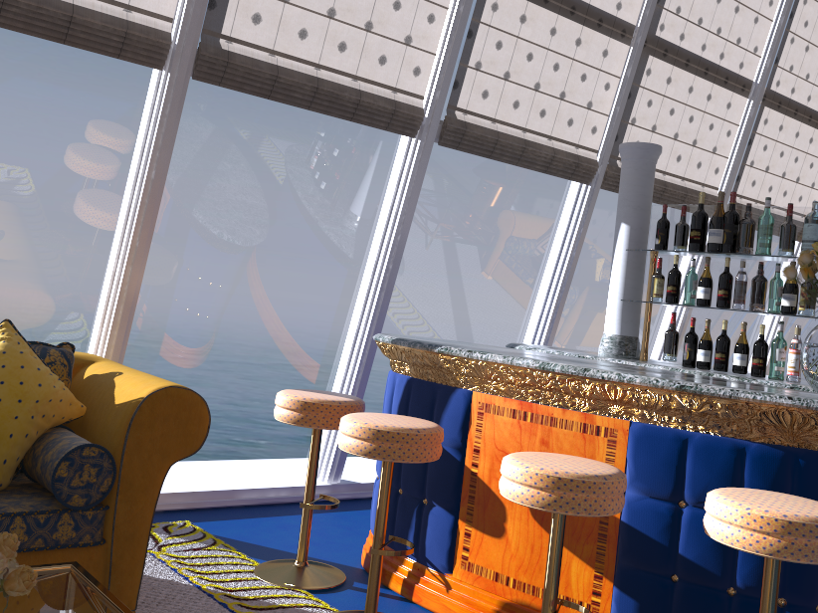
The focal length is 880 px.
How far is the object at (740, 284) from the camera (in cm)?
412.8
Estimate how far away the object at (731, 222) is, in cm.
422.3
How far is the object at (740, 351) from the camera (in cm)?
412.2
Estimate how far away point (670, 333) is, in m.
4.308
